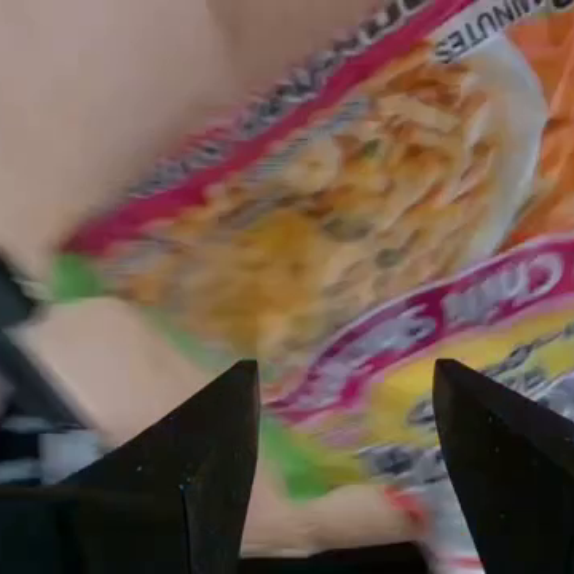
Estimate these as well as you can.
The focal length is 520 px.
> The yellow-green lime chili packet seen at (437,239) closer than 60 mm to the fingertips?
yes
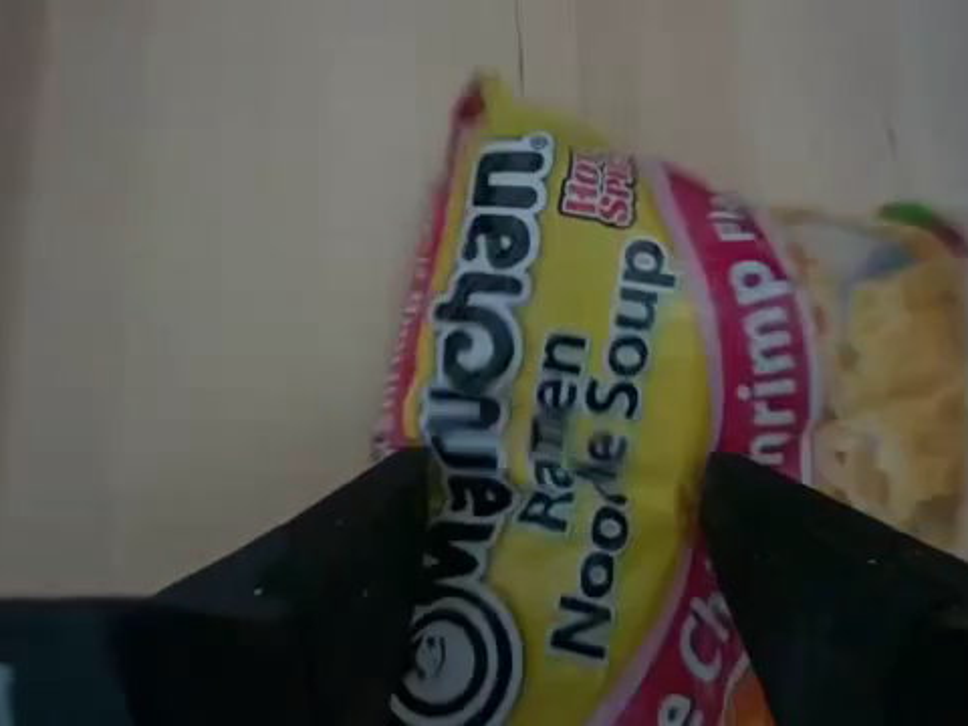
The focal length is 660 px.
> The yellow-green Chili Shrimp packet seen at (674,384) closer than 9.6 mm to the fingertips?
no
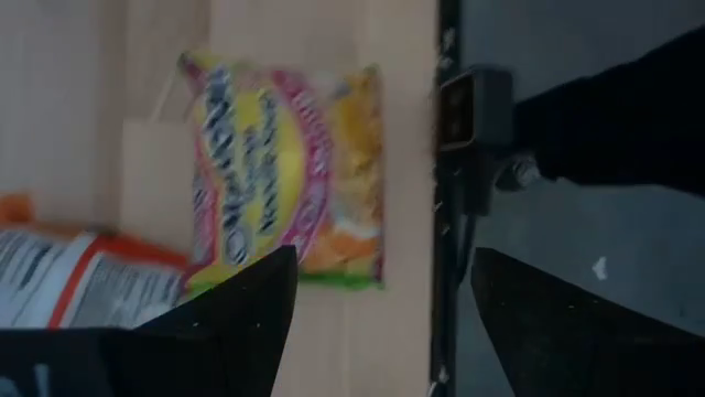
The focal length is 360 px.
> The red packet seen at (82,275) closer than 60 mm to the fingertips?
no
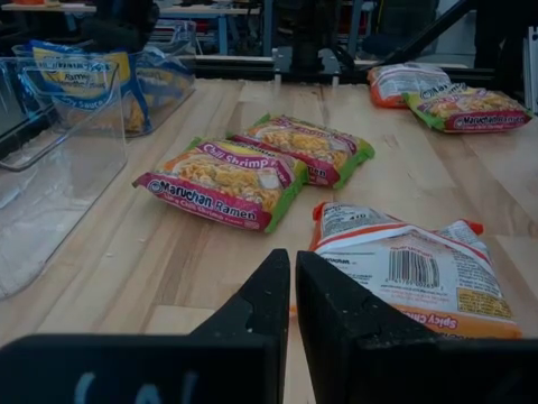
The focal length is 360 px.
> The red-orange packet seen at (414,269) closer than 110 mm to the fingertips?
no
